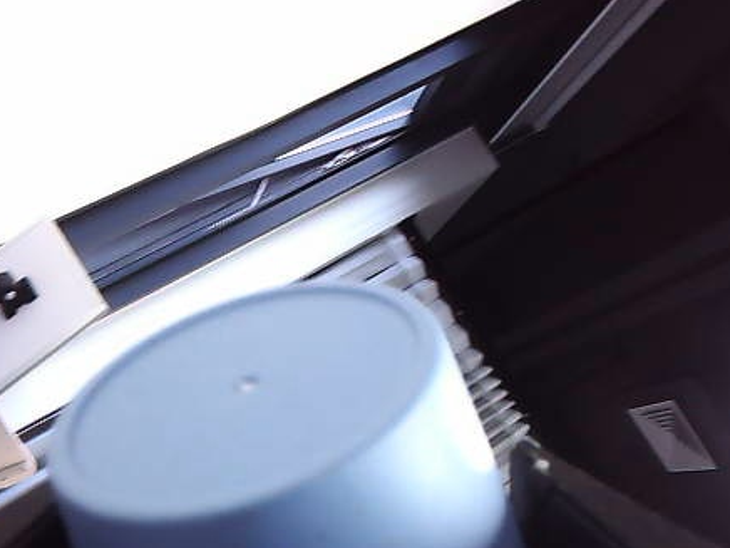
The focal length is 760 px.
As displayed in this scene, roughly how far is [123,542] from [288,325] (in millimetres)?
39

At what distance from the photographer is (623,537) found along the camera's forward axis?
0.317 ft

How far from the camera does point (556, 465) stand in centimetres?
12.0

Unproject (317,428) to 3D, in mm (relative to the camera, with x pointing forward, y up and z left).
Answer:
(93, -19, 6)

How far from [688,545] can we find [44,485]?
0.287ft

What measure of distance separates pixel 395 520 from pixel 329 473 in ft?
0.034

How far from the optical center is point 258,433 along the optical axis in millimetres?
93

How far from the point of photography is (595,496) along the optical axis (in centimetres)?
10.9

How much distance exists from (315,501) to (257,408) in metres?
0.017

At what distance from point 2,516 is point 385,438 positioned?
0.054m

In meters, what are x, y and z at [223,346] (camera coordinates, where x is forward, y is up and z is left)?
(0.110, -0.011, 0.021)

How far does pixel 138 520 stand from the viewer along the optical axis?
86mm

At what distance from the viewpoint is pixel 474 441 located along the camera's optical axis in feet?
0.338

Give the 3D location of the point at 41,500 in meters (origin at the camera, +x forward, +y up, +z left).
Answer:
(0.103, -0.032, 0.046)

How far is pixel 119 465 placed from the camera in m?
0.093

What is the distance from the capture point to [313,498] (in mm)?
86

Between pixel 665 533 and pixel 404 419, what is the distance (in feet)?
0.121

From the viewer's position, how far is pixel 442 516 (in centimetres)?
9.3
